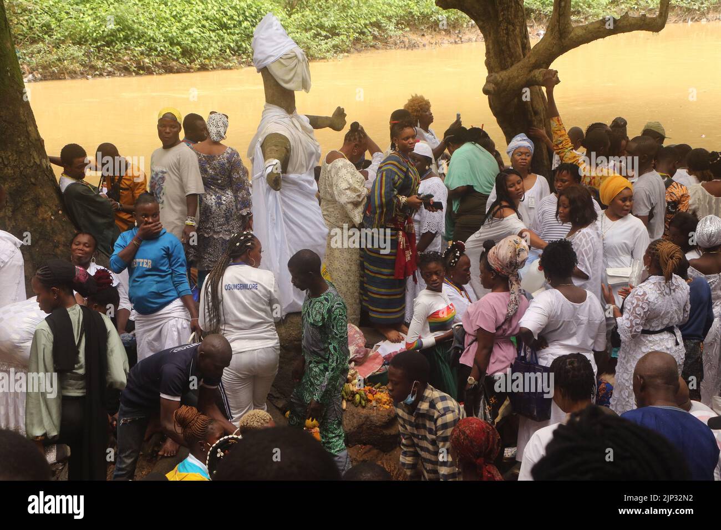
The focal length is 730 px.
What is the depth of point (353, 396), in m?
5.207
